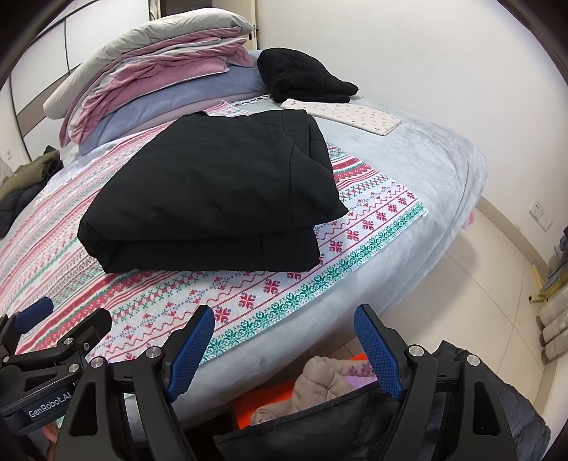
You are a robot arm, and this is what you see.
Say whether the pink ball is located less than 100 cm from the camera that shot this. Not visible.
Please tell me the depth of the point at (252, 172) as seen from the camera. 18.2 cm.
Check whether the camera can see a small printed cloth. Yes.
